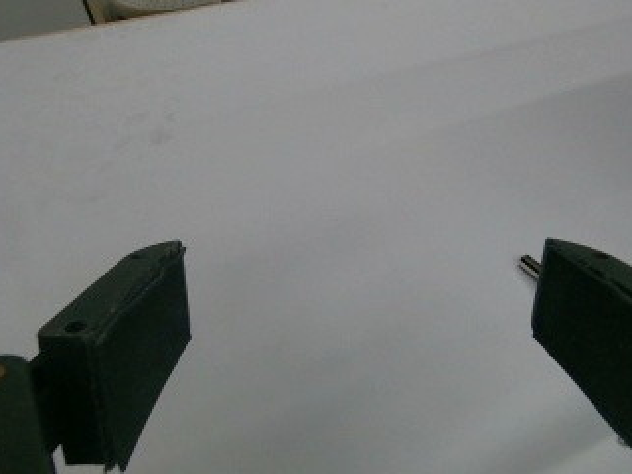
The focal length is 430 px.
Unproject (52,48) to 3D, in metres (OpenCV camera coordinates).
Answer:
(-0.211, -0.151, 0.340)

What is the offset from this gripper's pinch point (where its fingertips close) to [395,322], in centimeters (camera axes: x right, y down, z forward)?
(2.3, 2.7, 5.9)

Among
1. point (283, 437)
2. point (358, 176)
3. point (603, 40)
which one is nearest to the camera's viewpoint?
point (283, 437)

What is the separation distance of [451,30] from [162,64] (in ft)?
0.752

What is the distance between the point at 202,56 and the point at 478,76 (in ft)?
0.669

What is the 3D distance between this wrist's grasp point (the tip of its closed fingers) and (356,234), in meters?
0.092

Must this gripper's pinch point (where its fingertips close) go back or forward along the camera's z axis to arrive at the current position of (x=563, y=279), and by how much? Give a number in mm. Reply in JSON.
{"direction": "back", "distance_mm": 25}

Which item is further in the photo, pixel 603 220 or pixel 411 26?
pixel 411 26

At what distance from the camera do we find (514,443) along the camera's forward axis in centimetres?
14.1

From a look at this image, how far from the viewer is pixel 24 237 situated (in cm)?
20.7

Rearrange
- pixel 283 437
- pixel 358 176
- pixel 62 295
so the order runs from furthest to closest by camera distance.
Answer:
pixel 358 176 > pixel 62 295 > pixel 283 437

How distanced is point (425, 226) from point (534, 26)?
0.833ft

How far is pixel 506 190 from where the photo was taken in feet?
0.727

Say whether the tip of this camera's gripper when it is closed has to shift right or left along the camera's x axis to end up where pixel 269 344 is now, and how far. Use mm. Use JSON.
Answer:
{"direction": "left", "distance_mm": 27}

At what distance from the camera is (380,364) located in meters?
0.161

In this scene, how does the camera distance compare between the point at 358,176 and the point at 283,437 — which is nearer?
the point at 283,437

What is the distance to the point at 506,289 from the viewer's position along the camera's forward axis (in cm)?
18.1

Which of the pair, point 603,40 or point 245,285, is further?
point 603,40

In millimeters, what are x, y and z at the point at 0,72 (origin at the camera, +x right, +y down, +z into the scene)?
(-236, -124, 318)

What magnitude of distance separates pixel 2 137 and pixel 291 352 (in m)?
0.235

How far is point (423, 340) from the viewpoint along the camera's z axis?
0.547ft

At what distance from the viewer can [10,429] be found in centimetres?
5.0

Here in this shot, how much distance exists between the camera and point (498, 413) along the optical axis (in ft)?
0.483

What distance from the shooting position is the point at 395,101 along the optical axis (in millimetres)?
278

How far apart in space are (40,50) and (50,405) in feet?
1.222

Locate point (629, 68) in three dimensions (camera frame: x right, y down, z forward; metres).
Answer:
(0.222, -0.120, 0.303)

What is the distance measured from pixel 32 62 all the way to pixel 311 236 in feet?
0.924
